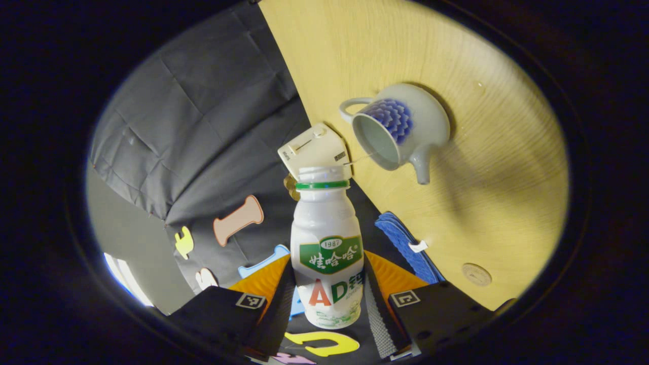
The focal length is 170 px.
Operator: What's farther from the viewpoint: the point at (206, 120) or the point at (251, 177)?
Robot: the point at (251, 177)
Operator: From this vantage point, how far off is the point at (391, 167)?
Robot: 141 mm
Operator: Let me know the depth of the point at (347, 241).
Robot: 110 mm
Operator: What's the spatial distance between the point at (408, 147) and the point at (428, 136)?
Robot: 25 mm
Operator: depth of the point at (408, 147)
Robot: 114 mm
